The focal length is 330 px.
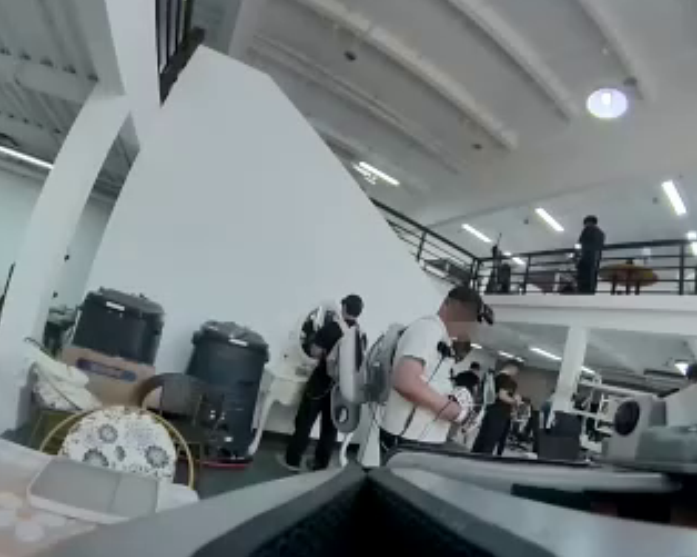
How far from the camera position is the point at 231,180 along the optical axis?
3.059 m

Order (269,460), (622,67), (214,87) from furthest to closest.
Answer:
(622,67) > (214,87) > (269,460)

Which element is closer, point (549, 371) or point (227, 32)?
point (227, 32)

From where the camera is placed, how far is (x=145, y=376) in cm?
187.2

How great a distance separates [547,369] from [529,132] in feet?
17.132

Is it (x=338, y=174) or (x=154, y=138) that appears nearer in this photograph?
(x=154, y=138)

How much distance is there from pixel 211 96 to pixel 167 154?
0.747 meters

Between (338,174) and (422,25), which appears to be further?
(422,25)

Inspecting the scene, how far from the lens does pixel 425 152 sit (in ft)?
24.570

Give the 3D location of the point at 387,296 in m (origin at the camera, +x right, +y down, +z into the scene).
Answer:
(0.438, 0.198, 3.749)

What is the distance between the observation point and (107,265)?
100.12 inches

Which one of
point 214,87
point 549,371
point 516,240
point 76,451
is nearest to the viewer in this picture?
point 76,451

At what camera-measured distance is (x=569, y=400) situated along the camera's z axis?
3870 millimetres

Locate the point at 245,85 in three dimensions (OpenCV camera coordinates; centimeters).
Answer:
(-105.3, -199.5, 316.0)

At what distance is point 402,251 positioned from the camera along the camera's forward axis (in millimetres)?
3878

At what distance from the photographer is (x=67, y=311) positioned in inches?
115.45

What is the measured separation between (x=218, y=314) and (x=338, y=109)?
573.3 centimetres

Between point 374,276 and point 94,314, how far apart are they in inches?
104.74

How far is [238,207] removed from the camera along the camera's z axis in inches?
120.92

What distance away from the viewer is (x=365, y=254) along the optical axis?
365.7cm

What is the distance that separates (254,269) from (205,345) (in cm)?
103.0

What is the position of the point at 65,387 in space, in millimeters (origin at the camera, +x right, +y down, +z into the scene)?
(-1398, 506, 1314)

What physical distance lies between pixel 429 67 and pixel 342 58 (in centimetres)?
155.5
